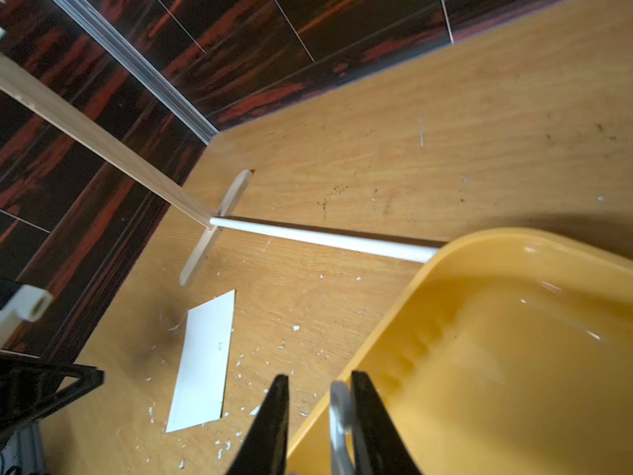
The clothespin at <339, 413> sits 75 millimeters from the camera.
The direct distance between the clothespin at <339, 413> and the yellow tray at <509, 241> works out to 139 millimeters.
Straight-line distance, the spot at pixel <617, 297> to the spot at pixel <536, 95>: 206 millimeters.
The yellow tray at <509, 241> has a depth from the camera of 156 millimeters.
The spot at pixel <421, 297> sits 171 millimeters from the camera.
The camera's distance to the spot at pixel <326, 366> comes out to 246 millimeters.
